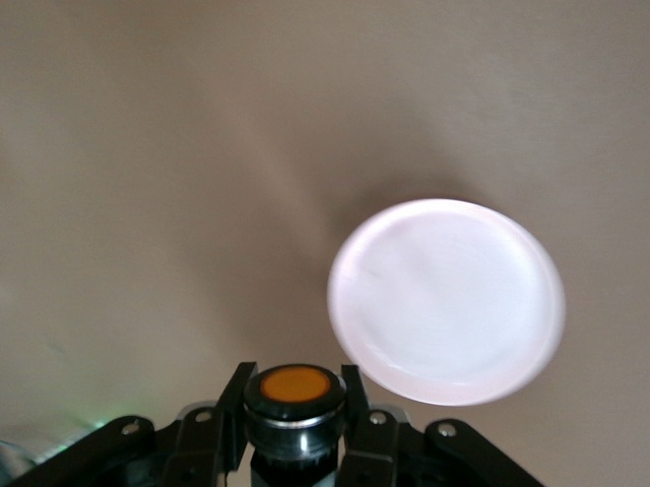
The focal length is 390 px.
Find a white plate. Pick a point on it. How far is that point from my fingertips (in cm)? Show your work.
Where the fingertips would meet: at (301, 388), depth: about 16.4 cm
White plate: at (445, 294), depth: about 33.3 cm
Ahead = object depth - fingertip depth = 33.3 - 16.4 = 16.9 cm
Right of the fingertips: about 11.1 cm
Down from the fingertips: about -1.8 cm
Straight-line distance = sqrt(ahead^2 + right^2 + down^2) = sqrt(16.9^2 + 11.1^2 + (-1.8)^2) = 20.3 cm
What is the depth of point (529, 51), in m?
0.281
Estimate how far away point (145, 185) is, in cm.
40.3
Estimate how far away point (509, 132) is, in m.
0.296
